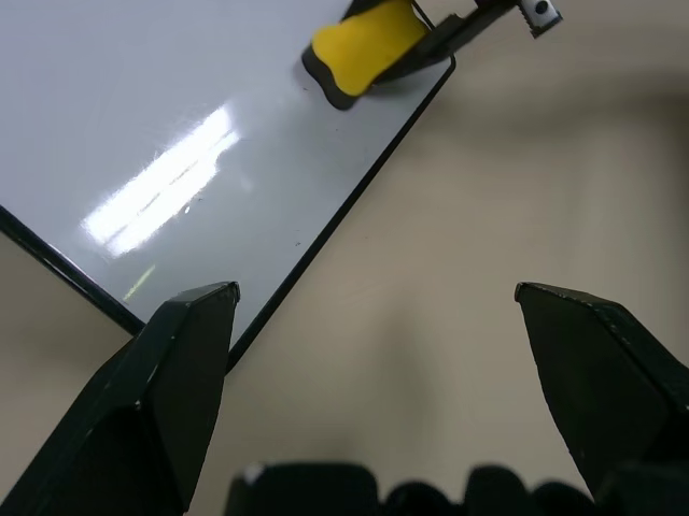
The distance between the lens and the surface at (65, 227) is 0.13 meters.
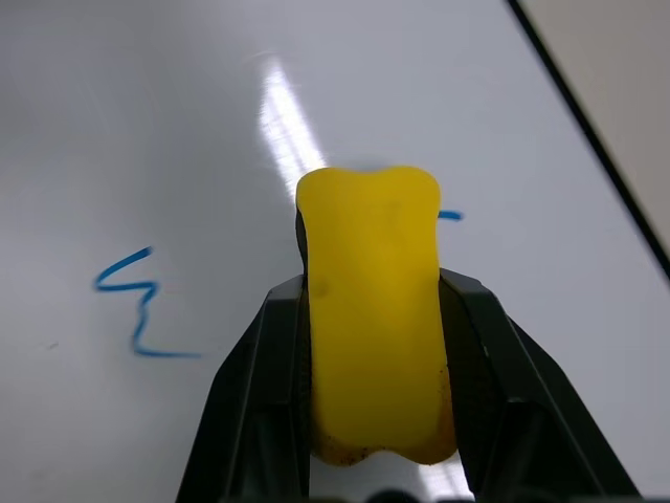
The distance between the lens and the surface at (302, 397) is 0.07 meters.
